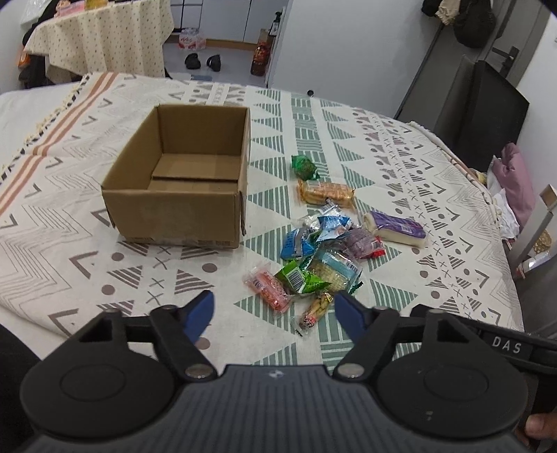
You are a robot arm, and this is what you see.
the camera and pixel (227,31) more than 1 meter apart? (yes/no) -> yes
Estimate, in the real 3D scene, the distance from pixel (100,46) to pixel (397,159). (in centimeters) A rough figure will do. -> 96 centimeters
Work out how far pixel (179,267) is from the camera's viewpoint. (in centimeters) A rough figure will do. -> 29 centimeters
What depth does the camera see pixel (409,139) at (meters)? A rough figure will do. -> 0.64 meters
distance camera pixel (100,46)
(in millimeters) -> 522 millimeters
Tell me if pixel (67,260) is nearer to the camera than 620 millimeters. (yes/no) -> yes
